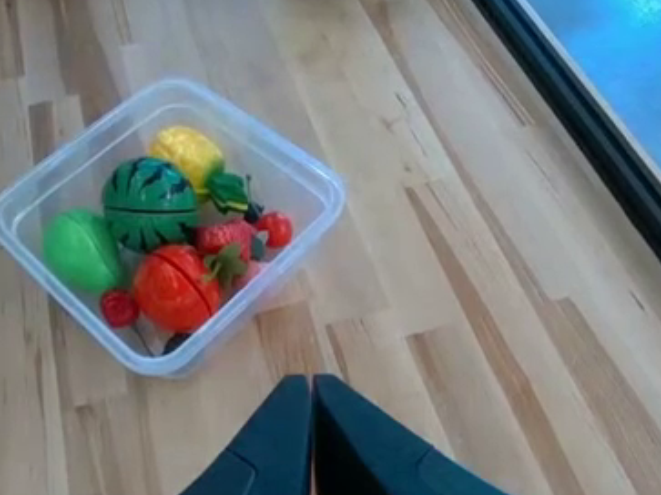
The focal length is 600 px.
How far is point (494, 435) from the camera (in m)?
0.352
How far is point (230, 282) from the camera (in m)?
0.369
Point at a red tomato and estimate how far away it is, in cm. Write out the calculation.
Position in the image: (177, 290)
Edge pixels: (152, 254), (198, 326)
Apparent span = √((198 - 152)² + (326 - 254)²) = 85 px
Real span ≈ 5.1 cm
Distance = focal length · real span / apparent span = 600 · 5.1 / 85 = 36.0 cm
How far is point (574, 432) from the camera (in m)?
0.351
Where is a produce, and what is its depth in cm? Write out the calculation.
Position in the image: (148, 195)
Edge pixels: (104, 212), (195, 194)
Apparent span = √((195 - 104)² + (212 - 194)²) = 93 px
Real span ≈ 5.9 cm
Distance = focal length · real span / apparent span = 600 · 5.9 / 93 = 38.1 cm
